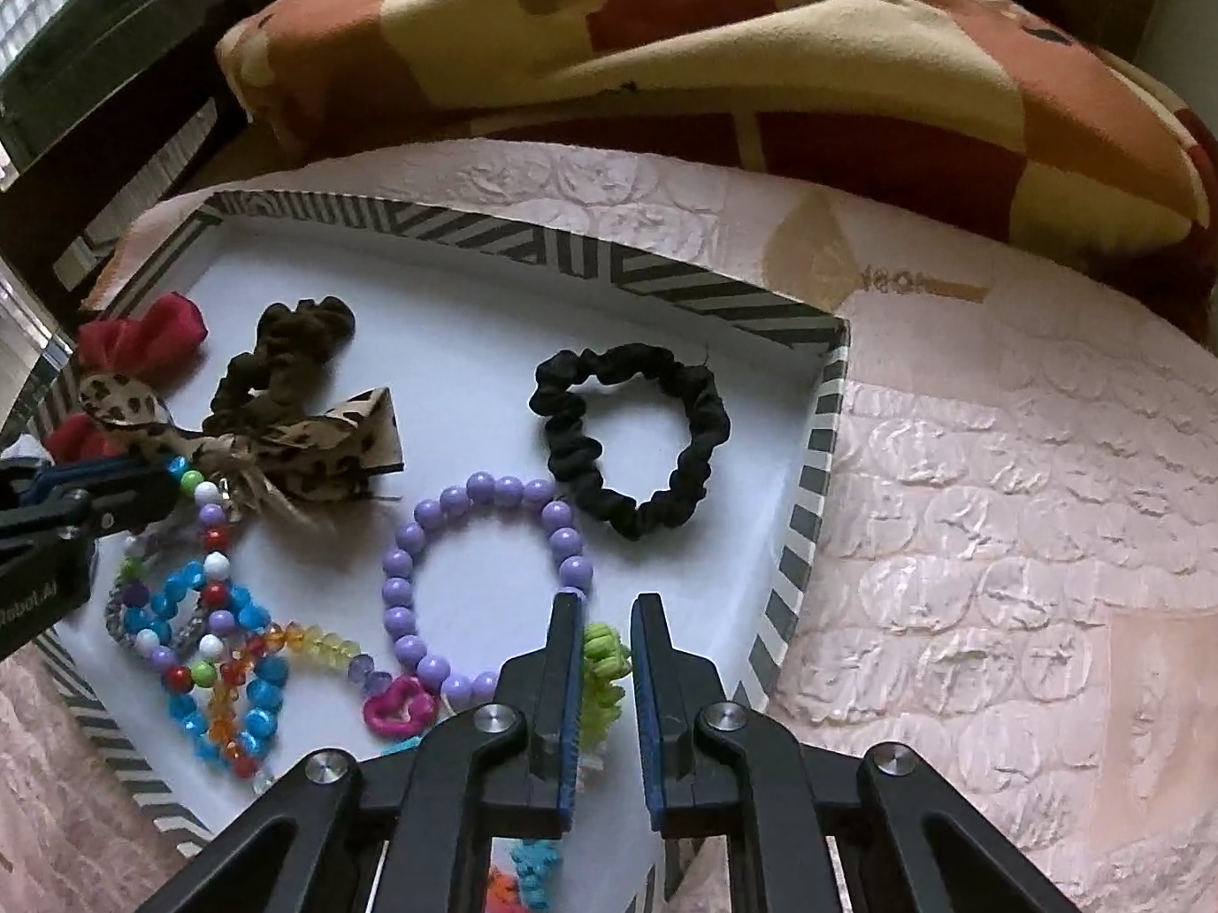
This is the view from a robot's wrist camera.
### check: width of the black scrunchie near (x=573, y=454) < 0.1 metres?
yes

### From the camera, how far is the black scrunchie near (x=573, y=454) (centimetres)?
16.1 centimetres

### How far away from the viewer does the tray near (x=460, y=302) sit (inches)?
7.9 inches

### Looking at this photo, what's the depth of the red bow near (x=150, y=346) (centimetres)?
19.0 centimetres

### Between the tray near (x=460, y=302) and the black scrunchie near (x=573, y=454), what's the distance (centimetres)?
8.7 centimetres

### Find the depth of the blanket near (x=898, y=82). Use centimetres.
15.5 centimetres

